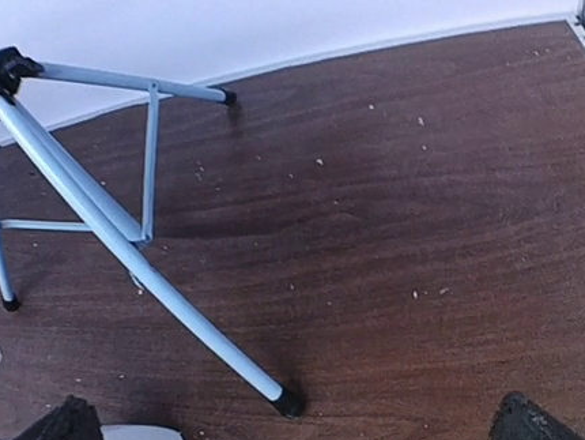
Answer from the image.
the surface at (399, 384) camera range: 33 cm.
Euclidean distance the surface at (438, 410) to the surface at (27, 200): 58 cm.
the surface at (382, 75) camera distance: 50 cm.
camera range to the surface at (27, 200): 59 cm.
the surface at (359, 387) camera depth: 34 cm.
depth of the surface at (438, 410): 31 cm.
